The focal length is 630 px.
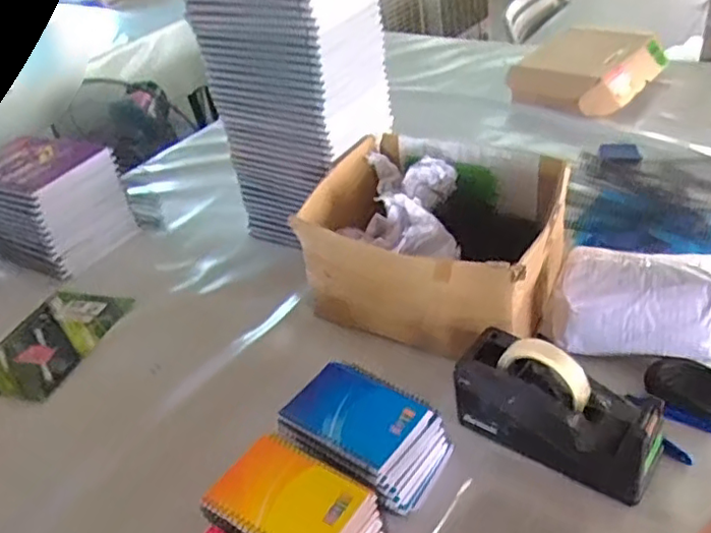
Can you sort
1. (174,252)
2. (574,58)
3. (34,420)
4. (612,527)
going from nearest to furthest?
(612,527) → (34,420) → (174,252) → (574,58)

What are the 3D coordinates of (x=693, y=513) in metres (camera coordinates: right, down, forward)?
(0.312, 0.229, 0.545)

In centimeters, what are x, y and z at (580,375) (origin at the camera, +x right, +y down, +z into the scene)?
(20.9, 10.2, 56.4)

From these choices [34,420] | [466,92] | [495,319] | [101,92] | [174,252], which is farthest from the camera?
[101,92]

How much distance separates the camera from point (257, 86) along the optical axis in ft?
2.70

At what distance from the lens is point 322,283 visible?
2.530ft

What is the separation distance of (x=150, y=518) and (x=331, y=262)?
1.079 feet

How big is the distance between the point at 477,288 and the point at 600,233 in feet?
1.08

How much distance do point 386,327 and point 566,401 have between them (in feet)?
0.79

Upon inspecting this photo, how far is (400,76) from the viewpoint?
1.43 meters

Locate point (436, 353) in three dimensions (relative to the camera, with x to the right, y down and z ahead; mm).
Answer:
(97, 103, 736)

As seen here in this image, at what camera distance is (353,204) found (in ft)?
2.77

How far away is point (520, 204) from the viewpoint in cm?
81.2

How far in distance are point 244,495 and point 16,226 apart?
0.61 m

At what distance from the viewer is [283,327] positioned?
0.85 m

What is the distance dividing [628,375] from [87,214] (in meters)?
0.79

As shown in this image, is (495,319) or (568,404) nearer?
(568,404)

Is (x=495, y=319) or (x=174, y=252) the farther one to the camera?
(x=174, y=252)

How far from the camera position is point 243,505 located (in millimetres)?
558

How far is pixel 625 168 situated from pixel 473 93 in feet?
1.49

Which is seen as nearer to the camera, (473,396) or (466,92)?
(473,396)

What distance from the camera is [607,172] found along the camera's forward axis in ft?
3.18

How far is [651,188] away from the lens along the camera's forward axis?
2.997 ft
